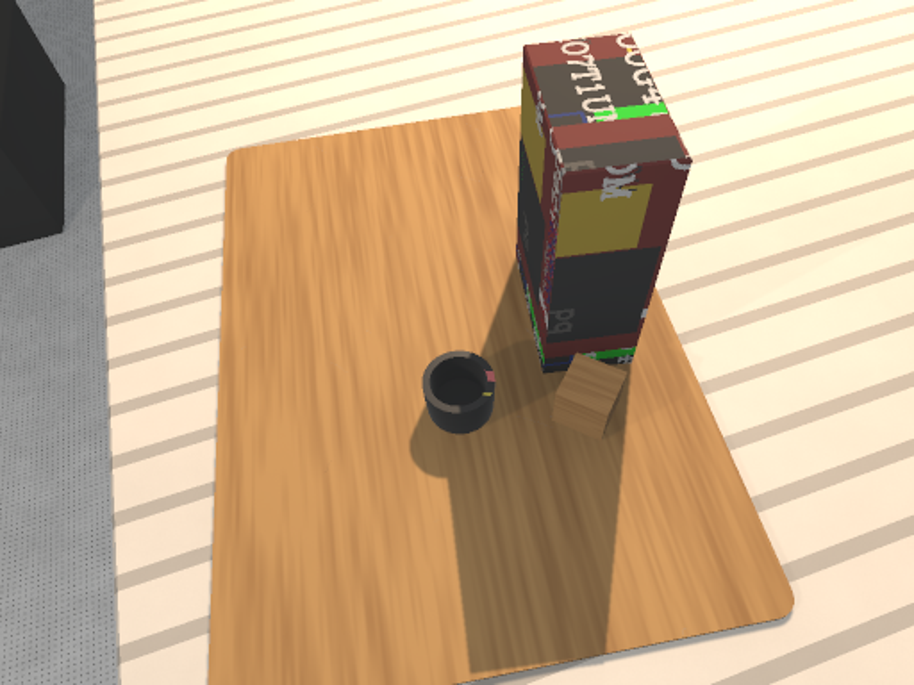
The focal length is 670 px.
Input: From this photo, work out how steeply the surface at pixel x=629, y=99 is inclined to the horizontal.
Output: Roughly 0°
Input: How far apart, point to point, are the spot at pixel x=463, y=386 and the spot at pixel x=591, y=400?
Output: Roughly 2 inches
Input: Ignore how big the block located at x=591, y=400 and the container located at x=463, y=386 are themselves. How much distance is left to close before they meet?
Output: Roughly 1 inch
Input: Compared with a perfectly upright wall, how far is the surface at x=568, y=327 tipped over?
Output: Roughly 0°
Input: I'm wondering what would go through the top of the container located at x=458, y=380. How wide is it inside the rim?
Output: Roughly 1 inch
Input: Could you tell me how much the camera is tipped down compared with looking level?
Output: Roughly 55°
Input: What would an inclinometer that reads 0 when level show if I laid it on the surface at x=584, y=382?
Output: Roughly 0°
